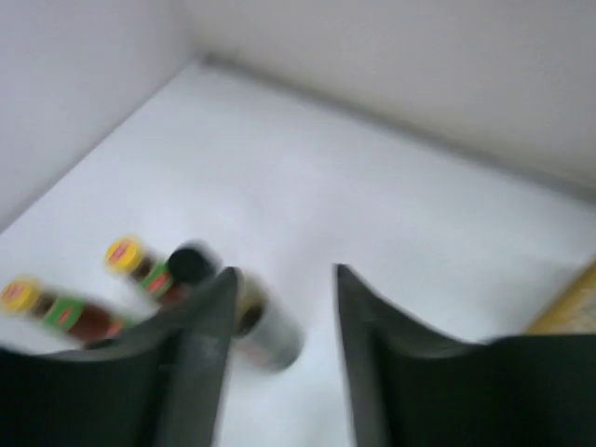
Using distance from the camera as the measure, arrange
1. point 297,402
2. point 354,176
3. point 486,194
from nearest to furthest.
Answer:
1. point 297,402
2. point 486,194
3. point 354,176

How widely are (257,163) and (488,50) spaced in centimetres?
35.4

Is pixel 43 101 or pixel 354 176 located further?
pixel 43 101

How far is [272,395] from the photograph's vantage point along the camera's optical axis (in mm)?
421

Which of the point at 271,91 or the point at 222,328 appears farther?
the point at 271,91

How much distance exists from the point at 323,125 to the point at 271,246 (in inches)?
9.24

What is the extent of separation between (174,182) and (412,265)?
0.403 metres

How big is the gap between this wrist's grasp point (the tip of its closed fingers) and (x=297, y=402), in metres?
0.318

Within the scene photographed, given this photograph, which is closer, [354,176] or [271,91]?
[354,176]

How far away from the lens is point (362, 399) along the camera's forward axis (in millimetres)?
90

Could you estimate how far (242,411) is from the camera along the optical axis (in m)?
0.419

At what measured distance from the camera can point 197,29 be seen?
0.734 m

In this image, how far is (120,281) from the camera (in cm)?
54.1

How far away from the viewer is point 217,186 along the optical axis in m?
0.595

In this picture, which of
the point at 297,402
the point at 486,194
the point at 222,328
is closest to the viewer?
the point at 222,328

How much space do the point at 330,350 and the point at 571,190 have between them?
37.7 cm

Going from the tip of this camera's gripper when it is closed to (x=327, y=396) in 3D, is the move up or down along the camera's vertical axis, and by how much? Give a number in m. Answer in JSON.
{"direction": "down", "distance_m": 0.171}

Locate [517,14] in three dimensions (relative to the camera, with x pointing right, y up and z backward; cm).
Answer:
(22.2, 21.6, -37.1)

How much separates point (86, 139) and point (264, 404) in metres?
0.602

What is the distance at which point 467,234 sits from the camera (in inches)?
18.61

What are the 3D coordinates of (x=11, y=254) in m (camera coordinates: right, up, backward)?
(-0.484, -0.048, -0.611)

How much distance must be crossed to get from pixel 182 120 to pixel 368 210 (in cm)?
40.5

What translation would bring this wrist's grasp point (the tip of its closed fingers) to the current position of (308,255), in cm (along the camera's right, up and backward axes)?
(1.7, -2.1, -35.2)

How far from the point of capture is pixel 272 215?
54.6 cm

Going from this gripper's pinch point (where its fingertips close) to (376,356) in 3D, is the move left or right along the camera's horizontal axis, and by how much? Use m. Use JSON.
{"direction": "right", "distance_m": 0.020}

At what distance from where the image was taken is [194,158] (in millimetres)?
637

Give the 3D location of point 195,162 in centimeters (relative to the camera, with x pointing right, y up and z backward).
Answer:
(-18.0, 10.9, -63.1)
